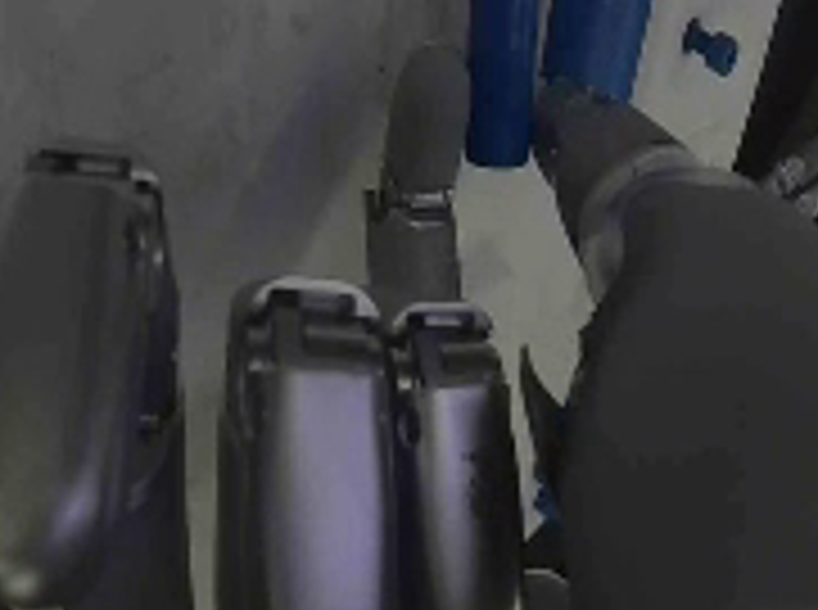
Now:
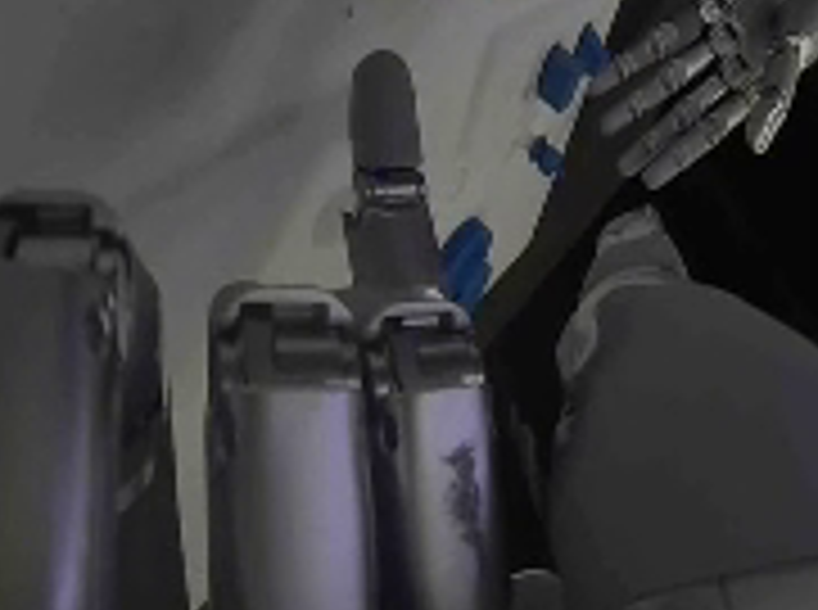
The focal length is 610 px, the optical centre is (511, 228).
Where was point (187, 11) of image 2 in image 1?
[276, 208]
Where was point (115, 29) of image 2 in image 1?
[204, 229]
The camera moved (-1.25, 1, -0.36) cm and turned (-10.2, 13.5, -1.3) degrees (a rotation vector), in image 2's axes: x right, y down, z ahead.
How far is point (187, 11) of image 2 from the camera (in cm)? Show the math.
Match in image 1: (276, 208)
Lens distortion: too large to triangulate
Depth ≈ 11.7 cm
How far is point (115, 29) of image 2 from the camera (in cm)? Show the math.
Match in image 1: (204, 229)
Lens distortion: too large to triangulate
Depth ≈ 10.3 cm
